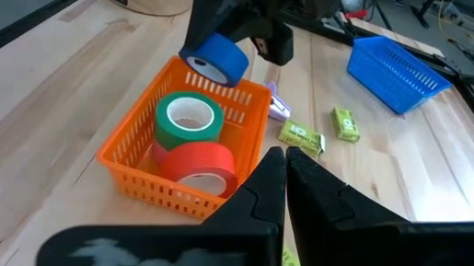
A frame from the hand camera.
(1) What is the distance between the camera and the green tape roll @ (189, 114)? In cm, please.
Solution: About 27.6 cm.
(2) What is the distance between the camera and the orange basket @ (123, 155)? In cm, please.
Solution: About 24.2 cm.
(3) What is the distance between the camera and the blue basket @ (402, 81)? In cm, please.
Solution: About 46.2 cm.
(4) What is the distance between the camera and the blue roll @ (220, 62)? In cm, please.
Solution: About 26.1 cm.
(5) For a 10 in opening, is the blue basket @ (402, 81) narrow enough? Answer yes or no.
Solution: Yes.
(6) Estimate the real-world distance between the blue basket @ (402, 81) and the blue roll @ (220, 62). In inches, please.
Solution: About 12.7 in.
